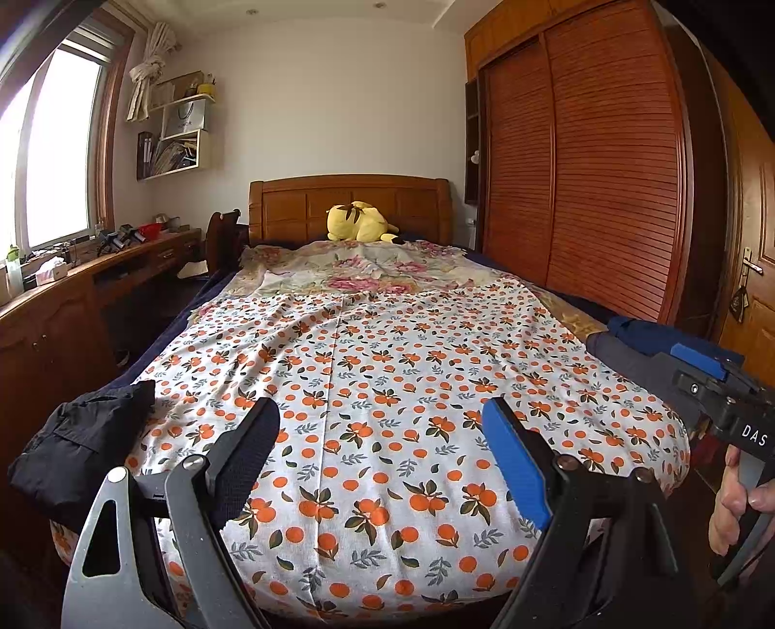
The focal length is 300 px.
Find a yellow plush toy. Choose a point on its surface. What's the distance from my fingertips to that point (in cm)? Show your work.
Where the fingertips would meet: at (380, 402), depth ≈ 13.1 cm
Yellow plush toy: at (359, 223), depth ≈ 171.9 cm
Ahead = object depth - fingertip depth = 171.9 - 13.1 = 158.8 cm
Right of the fingertips ≈ -12.8 cm
Down from the fingertips ≈ -64.4 cm
Distance = √(ahead² + right² + down²) = √(158.8² + (-12.8)² + (-64.4)²) = 171.8 cm
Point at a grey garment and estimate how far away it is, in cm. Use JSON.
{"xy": [630, 358], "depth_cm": 48.4}
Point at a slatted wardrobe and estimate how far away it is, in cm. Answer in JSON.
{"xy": [581, 184], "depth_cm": 88.2}
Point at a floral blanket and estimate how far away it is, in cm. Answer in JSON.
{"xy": [368, 266], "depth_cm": 140.2}
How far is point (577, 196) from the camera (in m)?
0.926
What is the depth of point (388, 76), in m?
1.618
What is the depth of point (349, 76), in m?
1.581
